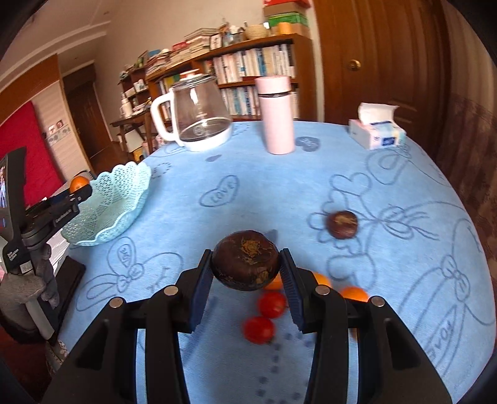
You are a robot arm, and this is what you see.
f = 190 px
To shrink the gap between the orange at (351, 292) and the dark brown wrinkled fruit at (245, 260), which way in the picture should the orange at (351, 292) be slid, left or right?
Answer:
left
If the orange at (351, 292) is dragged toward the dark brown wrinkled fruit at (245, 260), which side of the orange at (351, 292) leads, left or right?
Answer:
left
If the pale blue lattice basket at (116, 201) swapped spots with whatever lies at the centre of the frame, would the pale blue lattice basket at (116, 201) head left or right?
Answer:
right
